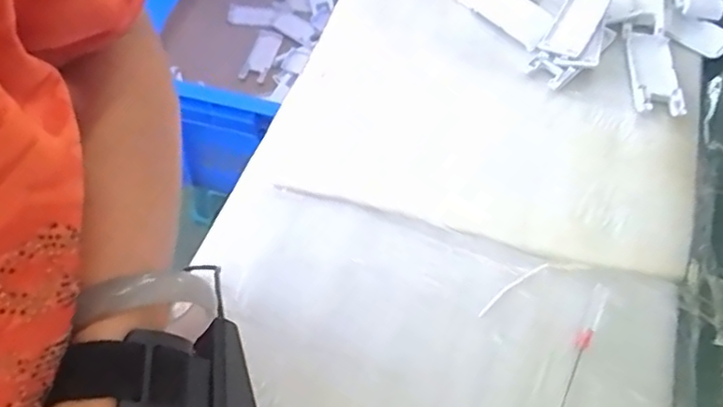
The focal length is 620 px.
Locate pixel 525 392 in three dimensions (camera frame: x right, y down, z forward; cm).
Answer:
(11.6, 13.3, 43.4)

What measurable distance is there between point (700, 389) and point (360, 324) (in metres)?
0.248

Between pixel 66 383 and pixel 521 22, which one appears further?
pixel 521 22

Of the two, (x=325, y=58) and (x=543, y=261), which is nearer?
(x=543, y=261)

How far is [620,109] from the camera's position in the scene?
563 millimetres

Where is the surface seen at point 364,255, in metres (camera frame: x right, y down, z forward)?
(0.003, 0.040, 0.478)

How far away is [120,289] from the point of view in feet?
0.817

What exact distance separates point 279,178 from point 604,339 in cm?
27.9

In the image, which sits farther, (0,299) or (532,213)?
(532,213)

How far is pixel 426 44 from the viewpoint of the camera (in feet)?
1.949

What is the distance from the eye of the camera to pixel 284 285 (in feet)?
1.508

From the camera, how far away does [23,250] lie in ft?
0.618

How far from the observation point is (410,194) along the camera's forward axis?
0.507m

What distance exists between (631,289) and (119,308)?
0.379 metres

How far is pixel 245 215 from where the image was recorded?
0.490m

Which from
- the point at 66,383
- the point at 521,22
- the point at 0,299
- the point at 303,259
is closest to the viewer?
the point at 0,299

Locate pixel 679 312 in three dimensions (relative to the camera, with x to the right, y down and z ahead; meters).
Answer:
(0.241, 0.083, 0.467)

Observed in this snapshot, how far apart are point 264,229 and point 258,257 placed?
0.026 meters

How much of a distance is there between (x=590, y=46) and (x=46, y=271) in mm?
525

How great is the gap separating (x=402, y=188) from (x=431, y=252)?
6.0 cm

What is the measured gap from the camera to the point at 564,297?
18.25 inches

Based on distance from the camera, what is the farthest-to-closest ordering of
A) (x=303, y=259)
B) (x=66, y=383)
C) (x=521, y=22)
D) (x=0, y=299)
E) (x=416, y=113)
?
(x=521, y=22) → (x=416, y=113) → (x=303, y=259) → (x=66, y=383) → (x=0, y=299)

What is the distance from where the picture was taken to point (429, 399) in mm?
430
